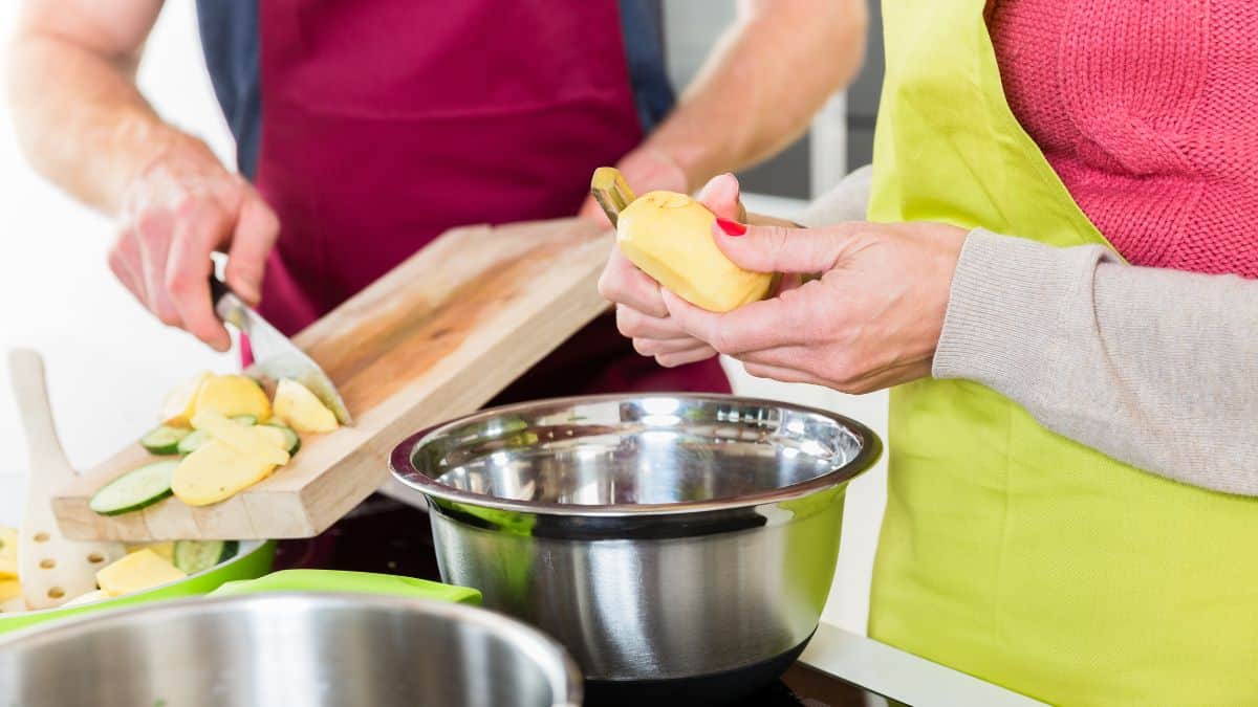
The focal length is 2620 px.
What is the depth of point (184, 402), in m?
1.56
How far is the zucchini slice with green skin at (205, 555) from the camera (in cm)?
146.3
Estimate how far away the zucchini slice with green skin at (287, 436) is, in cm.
149.9
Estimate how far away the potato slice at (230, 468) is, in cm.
144.7
